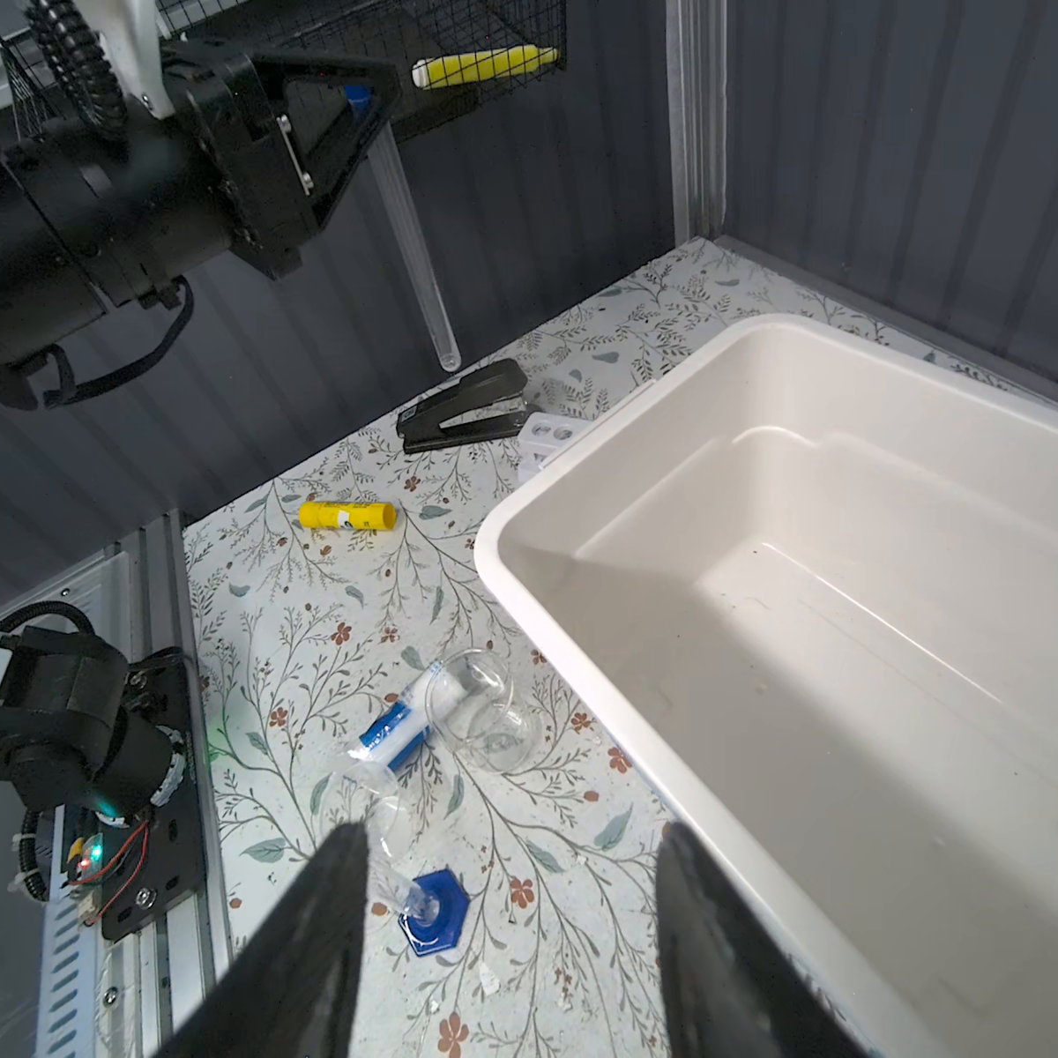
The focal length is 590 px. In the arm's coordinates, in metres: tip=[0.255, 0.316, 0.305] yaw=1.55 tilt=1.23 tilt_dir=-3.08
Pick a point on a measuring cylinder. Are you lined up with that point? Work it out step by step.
Measuring cylinder: at (429, 911)
Where the gripper would land if it went straight down: (640, 1031)
Error right in the image ≈ -0.114 m
Error up in the image ≈ 0.055 m
Image right, in the arm's axes = (cos(yaw), sin(yaw)) = (cos(1.55), sin(1.55)) = (0.021, 1.000)
Image up, in the arm's axes = (-sin(yaw), cos(yaw)) = (-1.000, 0.021)
Move = error right × image right + error up × image up = -0.114 × (0.021, 1.000) + 0.055 × (-1.000, 0.021) = (-0.057, -0.113) m
New position = tip + move = (0.255, 0.316) + (-0.057, -0.113) = (0.198, 0.203) m
Distance to move = √((-0.057)² + (-0.113)²) = 0.127 m
Lined up (within 0.02 m)? 0.127 ≥ 0.02, so no
